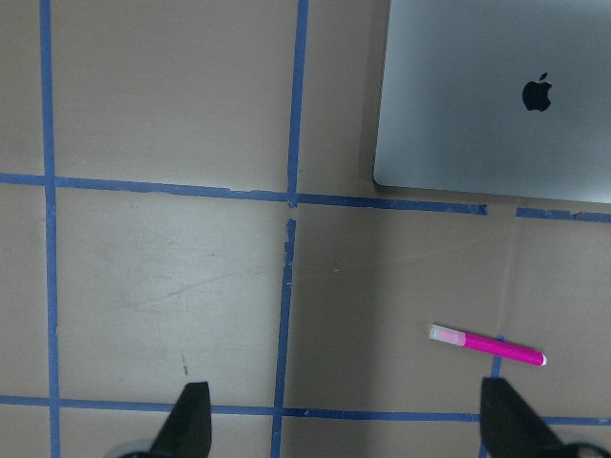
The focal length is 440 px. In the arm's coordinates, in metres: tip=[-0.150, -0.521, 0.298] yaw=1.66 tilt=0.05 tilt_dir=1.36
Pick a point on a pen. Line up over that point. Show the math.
Pen: at (444, 334)
Where the gripper would land: (307, 248)
Gap right in the picture ≈ 0.146 m
Gap up in the picture ≈ -0.098 m
Picture right, in the arm's axes = (cos(yaw), sin(yaw)) = (cos(1.66), sin(1.66)) = (-0.089, 0.996)
Picture up, in the arm's axes = (-sin(yaw), cos(yaw)) = (-0.996, -0.089)
Move = gap right × picture right + gap up × picture up = 0.146 × (-0.089, 0.996) + (-0.098) × (-0.996, -0.089) = (0.085, 0.154) m
Target = tip + move = (-0.150, -0.521) + (0.085, 0.154) = (-0.065, -0.367) m
Distance to move = √(0.085² + 0.154²) = 0.176 m
Lined up to begin with (within 0.02 m)? 0.176 ≥ 0.02, so no
